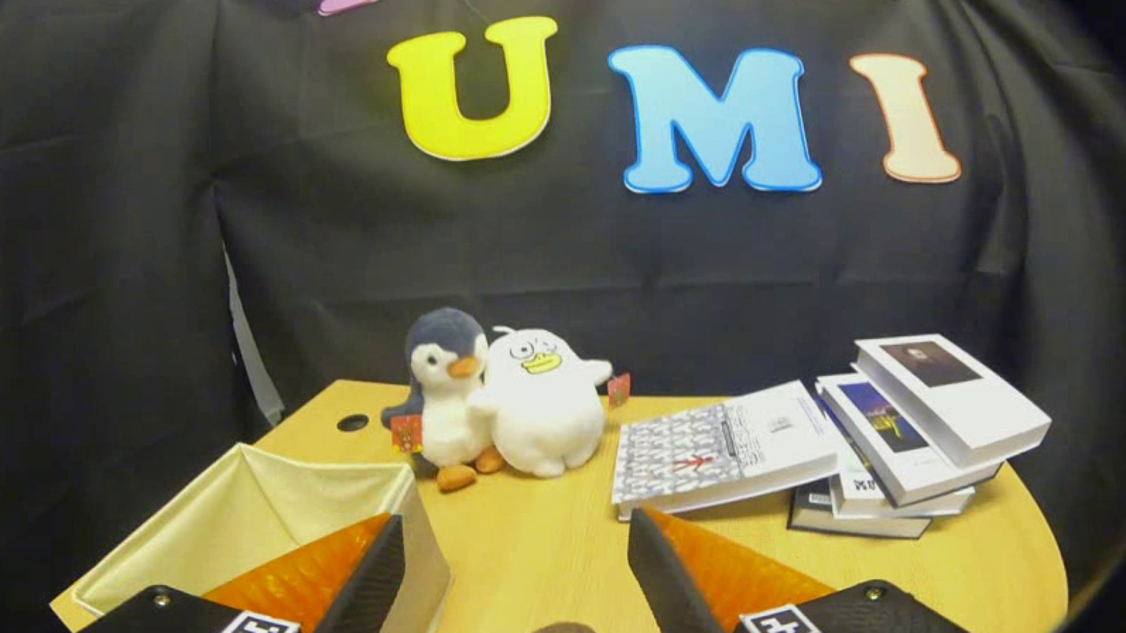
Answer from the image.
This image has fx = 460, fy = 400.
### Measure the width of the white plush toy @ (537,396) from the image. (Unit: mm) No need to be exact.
156

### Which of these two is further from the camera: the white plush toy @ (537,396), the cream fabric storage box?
white plush toy

